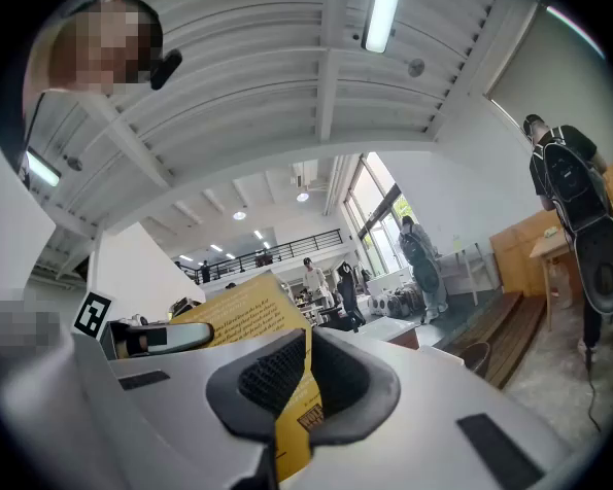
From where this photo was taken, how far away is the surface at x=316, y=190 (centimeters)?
Approximately 634.8 cm
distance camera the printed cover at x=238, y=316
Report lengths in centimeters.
Approximately 17.8 cm
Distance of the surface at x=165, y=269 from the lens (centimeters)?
Approximately 325.9 cm
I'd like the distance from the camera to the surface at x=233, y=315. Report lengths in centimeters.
Approximately 17.8 cm
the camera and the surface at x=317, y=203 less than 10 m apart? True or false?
True
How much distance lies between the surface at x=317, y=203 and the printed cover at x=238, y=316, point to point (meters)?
Approximately 7.371 m
